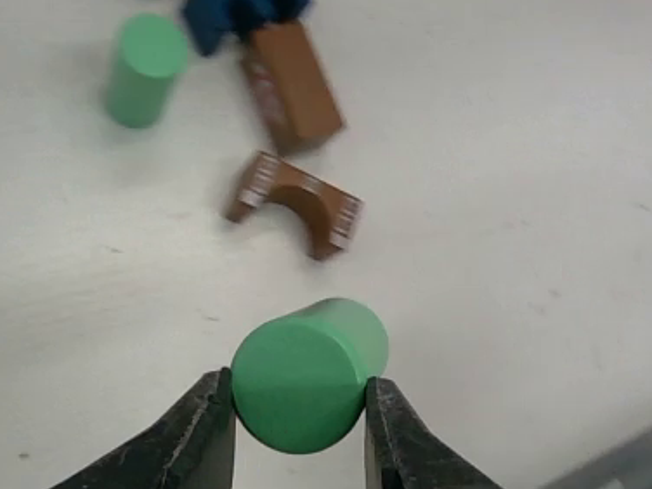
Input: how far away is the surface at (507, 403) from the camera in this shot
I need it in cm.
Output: 39.8
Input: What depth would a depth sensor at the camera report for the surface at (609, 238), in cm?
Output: 45.5
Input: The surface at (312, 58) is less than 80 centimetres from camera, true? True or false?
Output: True
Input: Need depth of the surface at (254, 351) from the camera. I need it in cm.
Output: 14.4
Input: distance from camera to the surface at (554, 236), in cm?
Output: 43.8
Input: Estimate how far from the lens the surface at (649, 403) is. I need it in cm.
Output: 44.1
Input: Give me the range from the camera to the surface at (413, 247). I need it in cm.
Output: 39.5
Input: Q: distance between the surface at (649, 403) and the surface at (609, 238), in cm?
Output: 11.3
